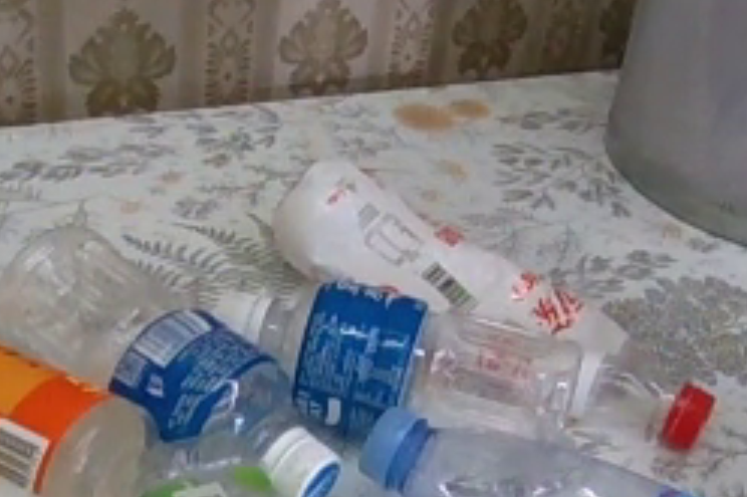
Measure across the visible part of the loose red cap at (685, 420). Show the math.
True span ≈ 3.4 cm
Endpoints: (670, 450), (703, 385)
Span in the image = √((703 - 670)² + (450 - 385)²) = 73 px
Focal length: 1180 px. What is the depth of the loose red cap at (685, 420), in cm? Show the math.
Distance = focal length · true span / span in the image = 1180 · 3.4 / 73 = 55.0 cm
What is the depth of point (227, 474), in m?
0.418
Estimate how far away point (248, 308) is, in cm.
57.5
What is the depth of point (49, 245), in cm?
52.2
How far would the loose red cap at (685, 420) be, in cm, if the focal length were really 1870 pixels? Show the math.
Distance = focal length · true span / span in the image = 1870 · 3.4 / 73 = 87.1 cm
